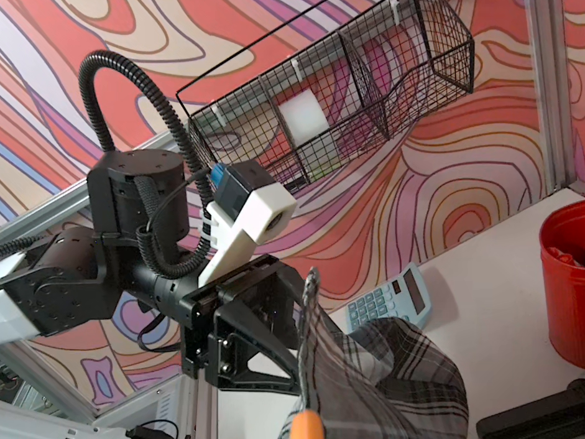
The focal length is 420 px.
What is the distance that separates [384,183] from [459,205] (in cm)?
15.9

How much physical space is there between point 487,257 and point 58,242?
24.30 inches

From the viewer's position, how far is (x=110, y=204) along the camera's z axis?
0.340 metres

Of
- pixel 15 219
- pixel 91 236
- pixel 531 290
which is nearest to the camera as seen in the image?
pixel 91 236

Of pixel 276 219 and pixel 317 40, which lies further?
pixel 317 40

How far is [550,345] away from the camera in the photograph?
0.505 metres

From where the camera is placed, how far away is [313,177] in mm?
569

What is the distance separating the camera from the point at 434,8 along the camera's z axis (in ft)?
2.048

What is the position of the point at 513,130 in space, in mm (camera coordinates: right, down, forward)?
(392, -143, 740)

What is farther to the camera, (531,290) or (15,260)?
(531,290)

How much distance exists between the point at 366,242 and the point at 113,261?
0.515 meters

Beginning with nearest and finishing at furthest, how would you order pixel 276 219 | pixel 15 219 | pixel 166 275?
pixel 276 219 < pixel 166 275 < pixel 15 219

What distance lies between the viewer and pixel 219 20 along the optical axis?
620mm

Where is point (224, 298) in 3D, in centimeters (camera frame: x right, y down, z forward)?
(-4.9, 5.5, 30.3)

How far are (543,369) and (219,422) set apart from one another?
1.612 feet

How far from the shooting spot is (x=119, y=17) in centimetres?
60.3

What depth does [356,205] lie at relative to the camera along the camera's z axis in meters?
0.754

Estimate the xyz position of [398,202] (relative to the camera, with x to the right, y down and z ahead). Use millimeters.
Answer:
(195, -26, 762)

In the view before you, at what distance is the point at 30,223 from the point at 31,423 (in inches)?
12.10

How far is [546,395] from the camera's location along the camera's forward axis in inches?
17.99

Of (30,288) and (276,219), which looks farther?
(30,288)

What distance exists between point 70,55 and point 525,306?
0.708m

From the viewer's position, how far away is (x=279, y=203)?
0.286 m
